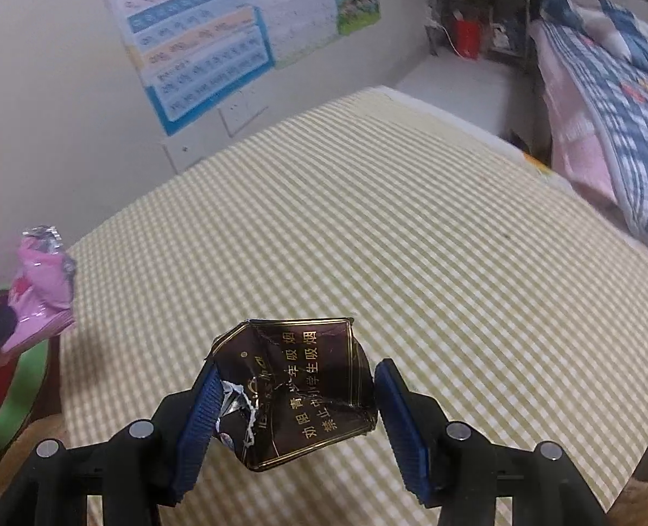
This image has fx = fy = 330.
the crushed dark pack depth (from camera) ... 11cm
